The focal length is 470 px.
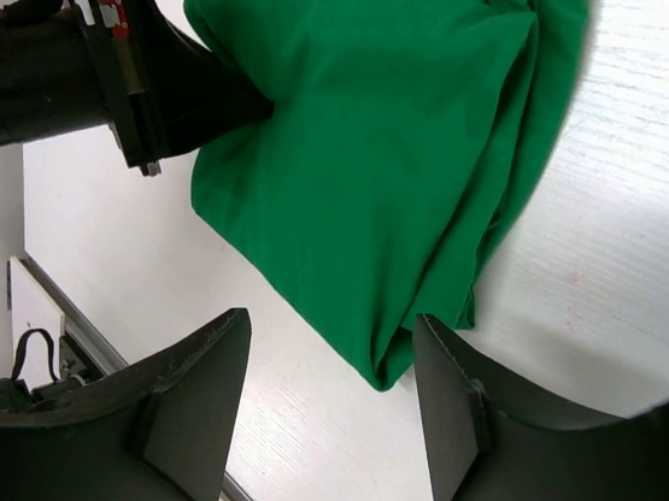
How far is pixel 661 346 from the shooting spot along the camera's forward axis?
19.3 centimetres

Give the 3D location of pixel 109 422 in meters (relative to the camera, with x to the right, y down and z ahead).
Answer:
(-0.031, 0.024, 0.065)

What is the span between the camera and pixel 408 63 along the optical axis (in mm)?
242

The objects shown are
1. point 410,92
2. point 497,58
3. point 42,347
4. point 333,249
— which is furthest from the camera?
point 42,347

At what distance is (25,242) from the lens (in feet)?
2.397

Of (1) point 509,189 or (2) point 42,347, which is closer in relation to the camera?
(1) point 509,189

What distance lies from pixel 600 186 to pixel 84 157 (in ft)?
1.764

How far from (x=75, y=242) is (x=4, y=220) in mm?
240

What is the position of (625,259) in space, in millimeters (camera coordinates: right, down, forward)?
(126, 4, 199)

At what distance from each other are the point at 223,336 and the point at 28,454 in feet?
0.233

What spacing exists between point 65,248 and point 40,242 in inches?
3.77

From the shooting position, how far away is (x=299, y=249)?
12.02 inches

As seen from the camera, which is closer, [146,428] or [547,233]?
[146,428]

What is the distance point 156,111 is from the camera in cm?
27.3

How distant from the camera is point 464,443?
0.082 m

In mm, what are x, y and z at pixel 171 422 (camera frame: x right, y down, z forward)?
(-30, 32, 86)

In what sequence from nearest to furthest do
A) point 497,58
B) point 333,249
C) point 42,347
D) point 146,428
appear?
point 146,428 → point 497,58 → point 333,249 → point 42,347

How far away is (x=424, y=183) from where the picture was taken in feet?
0.804

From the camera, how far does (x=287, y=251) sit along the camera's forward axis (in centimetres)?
31.2

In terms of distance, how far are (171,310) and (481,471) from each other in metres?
0.432

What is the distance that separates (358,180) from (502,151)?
8.2 cm

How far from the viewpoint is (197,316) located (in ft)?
1.417

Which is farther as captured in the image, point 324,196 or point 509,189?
point 324,196
